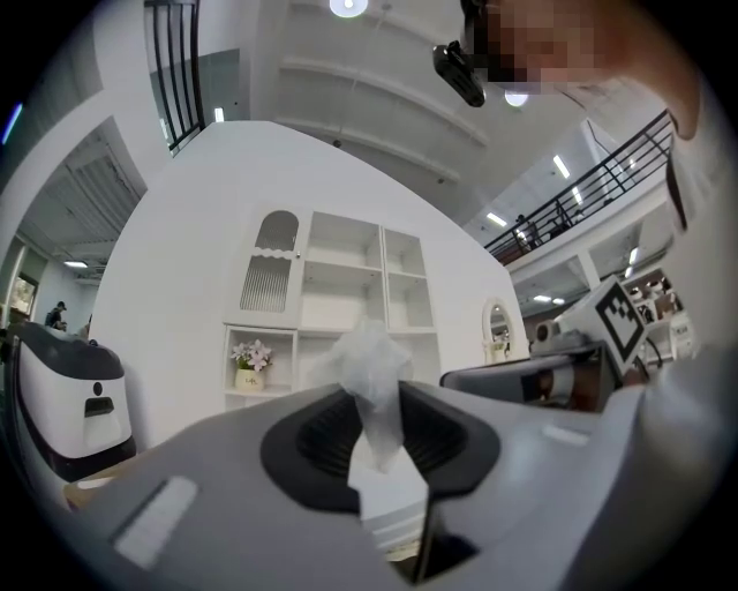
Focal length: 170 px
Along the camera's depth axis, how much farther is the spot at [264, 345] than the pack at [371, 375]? roughly 67.0 centimeters
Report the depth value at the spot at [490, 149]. roughly 342.6 centimeters
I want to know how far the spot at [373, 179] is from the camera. roughly 156.6 centimeters
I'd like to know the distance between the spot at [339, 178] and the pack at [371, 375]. roughly 172.0 centimeters
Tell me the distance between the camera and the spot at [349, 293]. roughly 106.0 centimeters
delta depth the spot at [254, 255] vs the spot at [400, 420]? roughly 57.5 centimeters
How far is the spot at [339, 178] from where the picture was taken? roughly 138.7 centimeters
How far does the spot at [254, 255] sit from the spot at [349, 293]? roughly 57.0 centimeters
